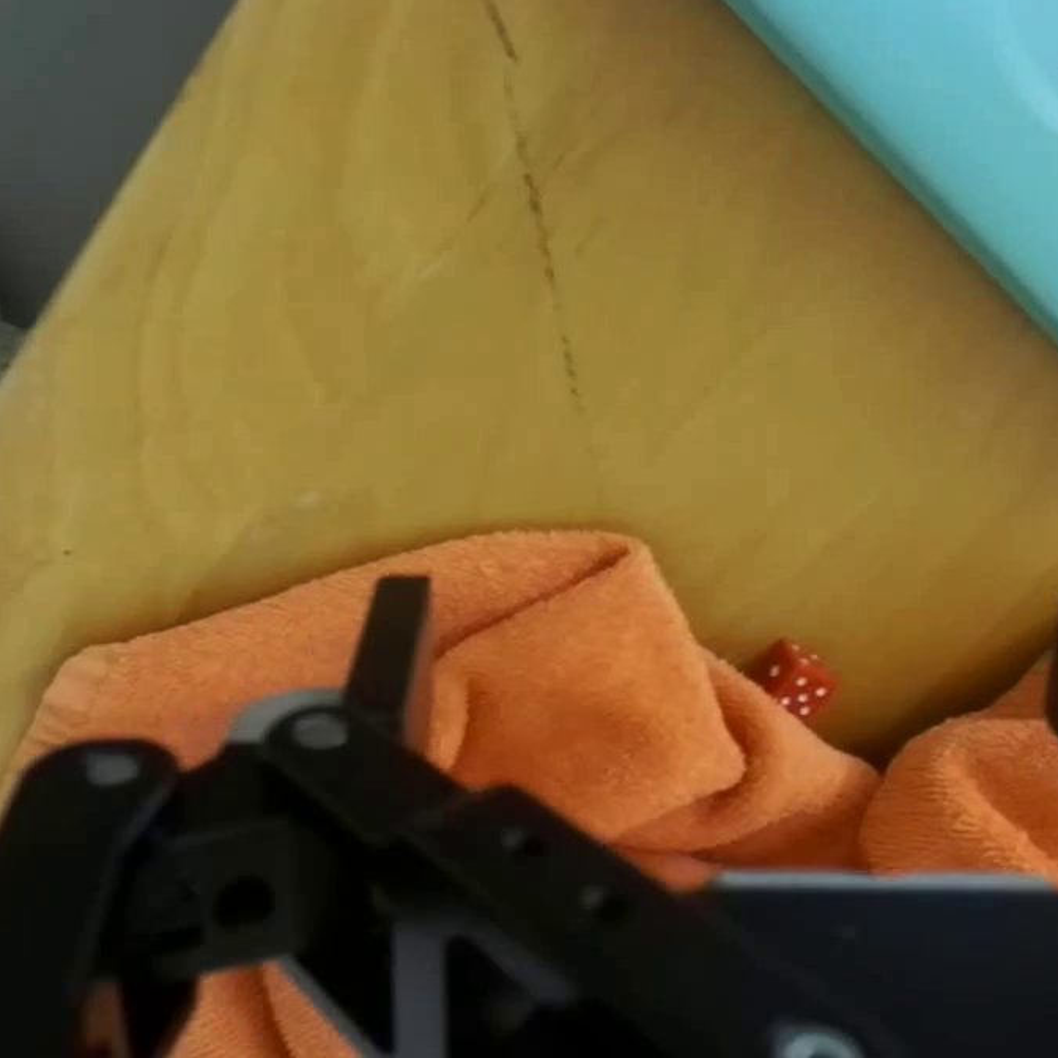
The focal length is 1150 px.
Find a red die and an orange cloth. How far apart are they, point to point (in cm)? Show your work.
Red die: at (791, 674), depth ≈ 32.7 cm
Orange cloth: at (588, 709), depth ≈ 30.1 cm
Gap in the image plane ≈ 5.9 cm
Depth gap = 32.7 − 30.1 = 2.6 cm
Total distance = √(gap in the image plane² + depth gap²) = √(5.9² + 2.6²) = 6.4 cm
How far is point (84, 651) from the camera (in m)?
0.293
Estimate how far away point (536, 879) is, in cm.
8.6
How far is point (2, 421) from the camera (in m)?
0.274
